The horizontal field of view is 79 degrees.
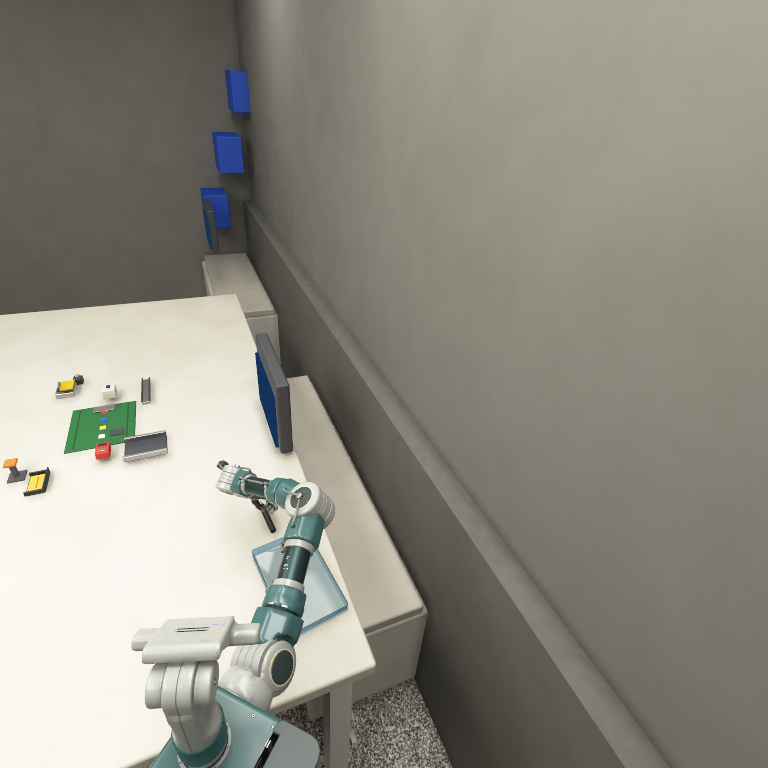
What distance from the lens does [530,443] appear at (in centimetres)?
110.2

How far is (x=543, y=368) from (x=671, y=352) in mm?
302

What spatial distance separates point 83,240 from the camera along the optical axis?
4.078 m

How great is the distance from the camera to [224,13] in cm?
363.8

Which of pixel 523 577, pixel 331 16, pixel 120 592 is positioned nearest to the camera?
pixel 523 577

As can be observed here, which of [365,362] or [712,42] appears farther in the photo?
[365,362]

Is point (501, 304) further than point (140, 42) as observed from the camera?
No

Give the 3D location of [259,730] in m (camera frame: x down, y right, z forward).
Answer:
(0.566, -0.203, 0.757)

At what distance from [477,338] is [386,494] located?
35.70 inches

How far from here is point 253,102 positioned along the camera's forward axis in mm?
3555

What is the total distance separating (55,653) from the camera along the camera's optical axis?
115.7 centimetres

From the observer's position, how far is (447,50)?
3.780ft

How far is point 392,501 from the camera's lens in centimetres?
184.3

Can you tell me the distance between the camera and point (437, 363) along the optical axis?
1.471 metres

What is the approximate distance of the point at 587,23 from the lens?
2.551ft

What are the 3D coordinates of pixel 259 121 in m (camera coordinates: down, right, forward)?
(-1.962, -0.931, 3.461)

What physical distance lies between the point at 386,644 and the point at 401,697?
391 millimetres

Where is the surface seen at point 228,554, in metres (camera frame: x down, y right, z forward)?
(0.524, -0.478, 1.423)

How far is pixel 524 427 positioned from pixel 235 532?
3.198 ft

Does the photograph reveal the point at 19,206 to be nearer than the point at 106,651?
No

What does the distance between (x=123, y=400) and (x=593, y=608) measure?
1.945 metres

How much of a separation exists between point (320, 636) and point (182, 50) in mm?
4341

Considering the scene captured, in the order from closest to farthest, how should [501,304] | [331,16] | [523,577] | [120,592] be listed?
[501,304] → [523,577] → [120,592] → [331,16]
